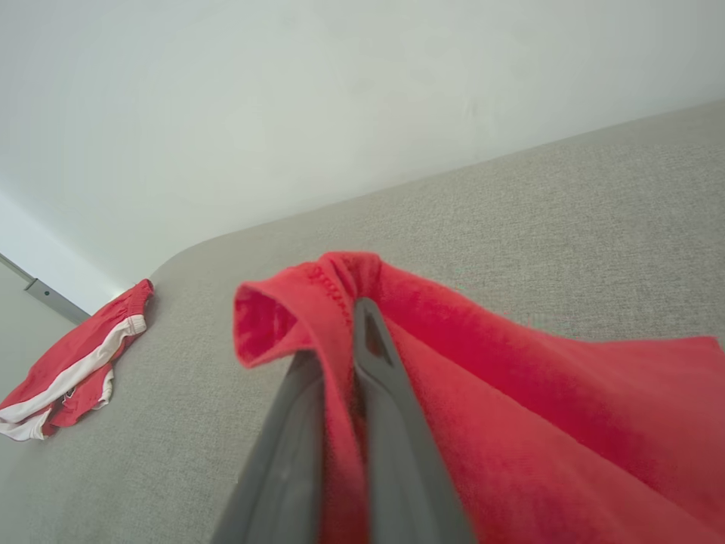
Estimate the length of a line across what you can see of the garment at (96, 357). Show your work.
Real size ~ 21.0 cm
Edges: (12, 438), (143, 314)
Size in the image = sqrt((143 - 12)**2 + (438 - 314)**2) = 180 px
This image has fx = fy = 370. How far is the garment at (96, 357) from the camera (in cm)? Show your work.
Distance = focal length * real size / size in the image = 370 * 21.0 / 180 = 43.2 cm
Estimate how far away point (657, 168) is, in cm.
25.5
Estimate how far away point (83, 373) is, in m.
0.425
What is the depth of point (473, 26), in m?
0.411
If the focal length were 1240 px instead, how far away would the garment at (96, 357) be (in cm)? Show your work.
Distance = focal length * real size / size in the image = 1240 * 21.0 / 180 = 144.7 cm
